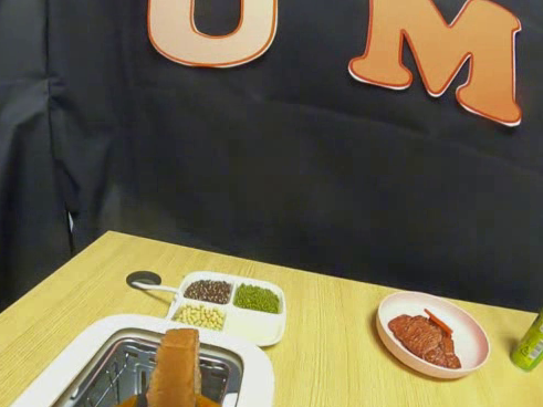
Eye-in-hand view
### Please report the distance between the lens and pixel (107,300). Tell me briefly.
Around 473 mm.

### What's the straight distance from pixel (390,379) over to pixel (383,396)? Tell me briefly.
Estimated: 39 mm.

### Tell me how far into the scene pixel (206,356) sits, measured from the camera. Tell me briefly.
Approximately 192 mm.

### Camera-to-pixel (33,267) range? Tell me briefly.
Maybe 776 mm.

### Please tell me the depth of pixel (390,379) as seen from the camera. Tell me briefly.
Around 415 mm.

### Looking at this photo, what's the depth of pixel (59,237)? Tell me briefly.
Estimated at 855 mm.

### How far is pixel (383,396) from me, looking through this camera? Answer in a sentence.
It's roughly 382 mm from the lens.

